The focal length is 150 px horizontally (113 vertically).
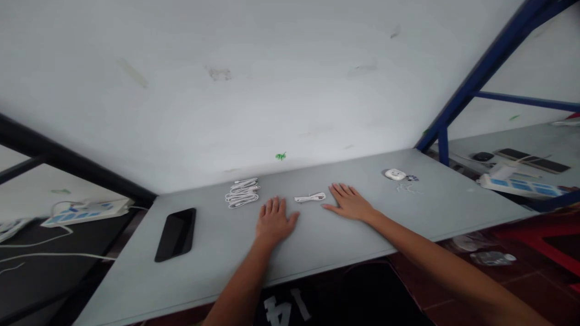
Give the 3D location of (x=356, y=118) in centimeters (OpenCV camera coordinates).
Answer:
(27.2, -24.0, 58.2)

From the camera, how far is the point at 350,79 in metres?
0.548

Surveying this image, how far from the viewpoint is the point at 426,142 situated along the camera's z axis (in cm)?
57.8

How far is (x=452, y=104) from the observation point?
45.0 cm

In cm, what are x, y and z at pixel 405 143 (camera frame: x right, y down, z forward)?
(50.2, -11.0, 60.6)

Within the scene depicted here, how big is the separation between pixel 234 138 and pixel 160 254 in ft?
1.626

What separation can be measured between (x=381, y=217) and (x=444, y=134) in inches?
19.73

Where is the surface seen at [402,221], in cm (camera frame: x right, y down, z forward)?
(32.3, 22.5, 40.6)

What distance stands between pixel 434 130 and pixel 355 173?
0.380 metres

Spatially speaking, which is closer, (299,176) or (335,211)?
(335,211)

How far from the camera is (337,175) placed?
0.552 meters

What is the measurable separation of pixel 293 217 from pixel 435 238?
40.8 cm

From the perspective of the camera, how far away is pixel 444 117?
1.601 feet

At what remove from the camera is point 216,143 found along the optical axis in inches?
23.00

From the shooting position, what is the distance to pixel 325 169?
0.588 metres

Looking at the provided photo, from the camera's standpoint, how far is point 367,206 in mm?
394

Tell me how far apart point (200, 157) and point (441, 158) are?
94.8 cm

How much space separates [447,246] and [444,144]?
89.0cm

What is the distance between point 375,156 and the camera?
602 mm
